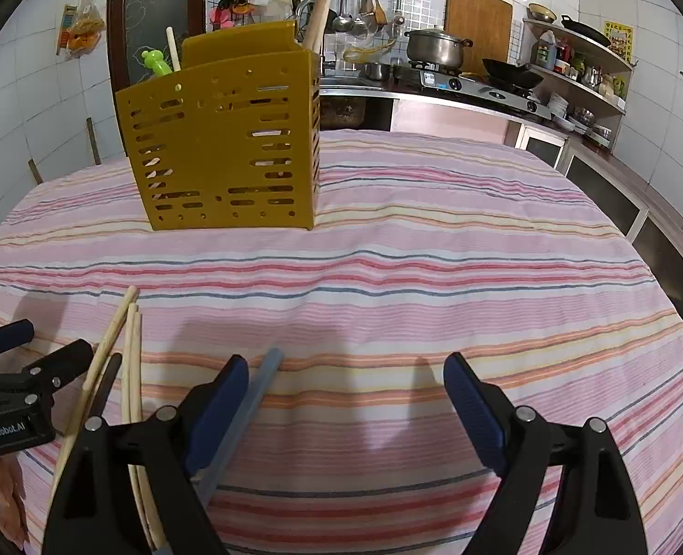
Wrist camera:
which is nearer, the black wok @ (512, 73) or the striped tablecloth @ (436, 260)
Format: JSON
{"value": "striped tablecloth"}
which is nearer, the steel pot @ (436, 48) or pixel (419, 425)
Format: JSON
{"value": "pixel (419, 425)"}
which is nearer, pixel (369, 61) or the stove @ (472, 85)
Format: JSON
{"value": "stove @ (472, 85)"}
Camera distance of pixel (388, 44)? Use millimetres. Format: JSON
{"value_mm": 1046}
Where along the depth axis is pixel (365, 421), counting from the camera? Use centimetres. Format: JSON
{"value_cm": 11.4}
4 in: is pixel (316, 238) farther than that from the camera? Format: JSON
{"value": true}
